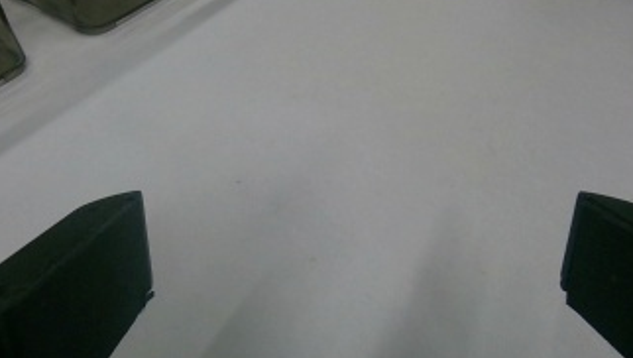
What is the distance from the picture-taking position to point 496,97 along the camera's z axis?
202 millimetres

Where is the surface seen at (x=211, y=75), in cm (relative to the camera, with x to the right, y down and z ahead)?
(-4.7, -4.6, 18.9)

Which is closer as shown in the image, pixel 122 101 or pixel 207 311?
pixel 207 311

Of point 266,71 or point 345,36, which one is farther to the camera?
point 345,36

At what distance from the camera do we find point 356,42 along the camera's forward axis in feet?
0.717

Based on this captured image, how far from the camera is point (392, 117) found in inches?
7.31

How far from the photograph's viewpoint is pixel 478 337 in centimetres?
12.8

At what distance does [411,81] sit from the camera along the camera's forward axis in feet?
0.667

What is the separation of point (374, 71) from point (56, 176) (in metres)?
0.141

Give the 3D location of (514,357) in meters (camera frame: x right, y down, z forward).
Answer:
(0.058, 0.052, 0.125)

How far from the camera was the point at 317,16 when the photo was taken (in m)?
0.229

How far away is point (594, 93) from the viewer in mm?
213

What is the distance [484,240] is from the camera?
150 mm

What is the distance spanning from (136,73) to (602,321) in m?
0.184

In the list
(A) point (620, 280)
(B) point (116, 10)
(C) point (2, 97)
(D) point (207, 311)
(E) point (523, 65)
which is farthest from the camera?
(E) point (523, 65)

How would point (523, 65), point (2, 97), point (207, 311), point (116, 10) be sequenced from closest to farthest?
point (207, 311), point (2, 97), point (116, 10), point (523, 65)

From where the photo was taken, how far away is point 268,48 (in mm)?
207

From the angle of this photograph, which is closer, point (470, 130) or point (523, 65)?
point (470, 130)

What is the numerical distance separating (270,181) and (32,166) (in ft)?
0.274

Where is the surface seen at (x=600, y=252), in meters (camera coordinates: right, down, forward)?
(0.050, 0.013, 0.075)

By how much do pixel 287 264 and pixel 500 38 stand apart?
0.184 meters

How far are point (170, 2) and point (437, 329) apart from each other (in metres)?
0.201

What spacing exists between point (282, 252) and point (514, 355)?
3.00 inches
